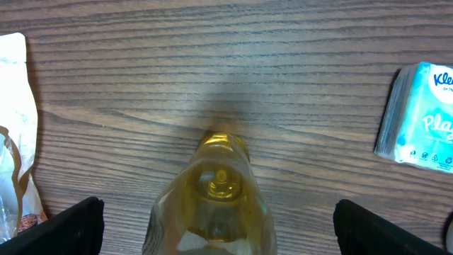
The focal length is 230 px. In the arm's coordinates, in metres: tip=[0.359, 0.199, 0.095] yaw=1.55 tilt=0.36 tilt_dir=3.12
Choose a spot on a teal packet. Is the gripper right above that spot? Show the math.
Teal packet: pixel (414, 144)
Where the gripper would land: (224, 158)
Error right in the picture ≈ 0.138 m
Error up in the picture ≈ 0.018 m
Picture right, in the arm's axes = (cos(yaw), sin(yaw)) = (cos(1.55), sin(1.55)) = (0.021, 1.000)
Picture up, in the arm's axes = (-sin(yaw), cos(yaw)) = (-1.000, 0.021)
Move = error right × picture right + error up × picture up = 0.138 × (0.021, 1.000) + 0.018 × (-1.000, 0.021) = (-0.015, 0.138) m
Target = tip + move = (0.359, 0.199) + (-0.015, 0.138) = (0.344, 0.337) m
Length of the move = √((-0.015)² + 0.138²) = 0.139 m
Lined up (within 0.02 m)? 0.139 ≥ 0.02, so no
